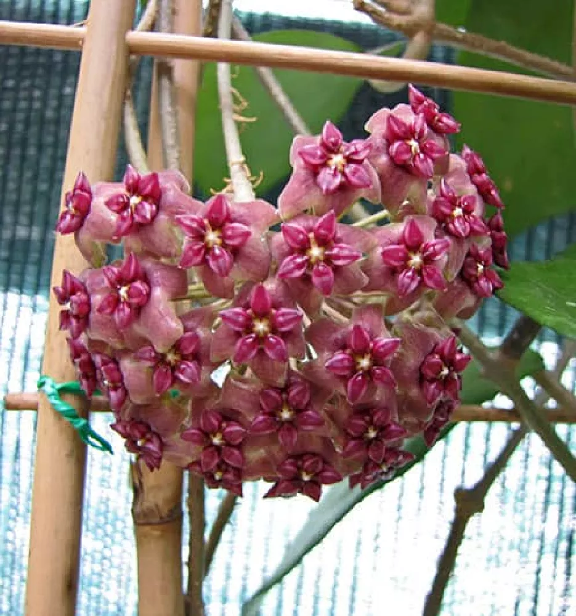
Question: What is the maximum extent of the flower cluster at 288,305?
Answer: That's around 0.080 meters.

Question: how wide the green twist tie at 71,411 is?
Answer: Somewhere near 0.006 meters.

Question: width of the plant stem at 273,85?
Answer: About 0.003 meters.

Question: How broad is the pink star-shaped flower at 227,242?
Answer: Around 0.017 meters, I'd say.

Question: If you measured straight from the plant stem at 273,85 to the green twist tie at 71,411 with a ruler, what would you get?
Answer: The distance is about 0.099 meters.

